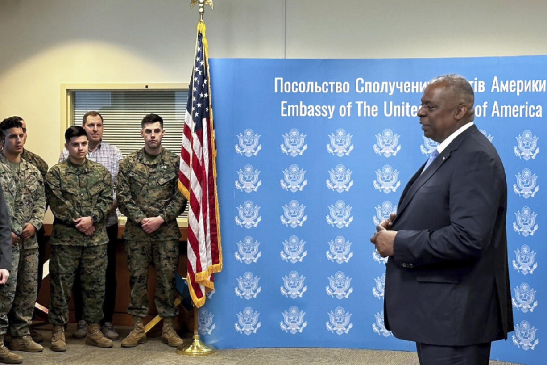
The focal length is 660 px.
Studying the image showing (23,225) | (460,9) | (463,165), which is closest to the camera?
(463,165)

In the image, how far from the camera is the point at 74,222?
15.7ft

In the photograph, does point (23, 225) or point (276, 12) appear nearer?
point (23, 225)

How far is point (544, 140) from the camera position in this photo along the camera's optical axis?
4312mm

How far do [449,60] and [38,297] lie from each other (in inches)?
156

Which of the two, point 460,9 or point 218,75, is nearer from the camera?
point 218,75

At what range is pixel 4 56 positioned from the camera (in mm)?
6289

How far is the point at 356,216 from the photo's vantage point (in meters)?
4.65

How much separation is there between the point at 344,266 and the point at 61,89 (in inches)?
127

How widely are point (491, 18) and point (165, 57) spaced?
2.84 m

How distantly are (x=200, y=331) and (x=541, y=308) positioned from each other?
2.33 metres

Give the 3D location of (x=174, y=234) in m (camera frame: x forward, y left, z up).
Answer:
(4.96, 0.74, -0.39)

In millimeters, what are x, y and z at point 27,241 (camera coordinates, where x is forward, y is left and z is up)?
(4621, 1724, -410)

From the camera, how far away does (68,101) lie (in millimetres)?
6176

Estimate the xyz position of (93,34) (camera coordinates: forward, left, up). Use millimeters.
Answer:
(6109, 1675, 1374)

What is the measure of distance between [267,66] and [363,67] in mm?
669

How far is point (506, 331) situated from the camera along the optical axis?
7.27 feet

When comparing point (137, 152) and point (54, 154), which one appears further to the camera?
point (54, 154)

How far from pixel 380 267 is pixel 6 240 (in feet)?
8.46

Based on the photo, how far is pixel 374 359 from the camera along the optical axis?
445cm

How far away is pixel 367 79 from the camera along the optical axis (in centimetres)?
455

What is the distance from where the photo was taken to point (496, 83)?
4367 mm

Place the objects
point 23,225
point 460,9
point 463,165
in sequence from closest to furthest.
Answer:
point 463,165
point 23,225
point 460,9
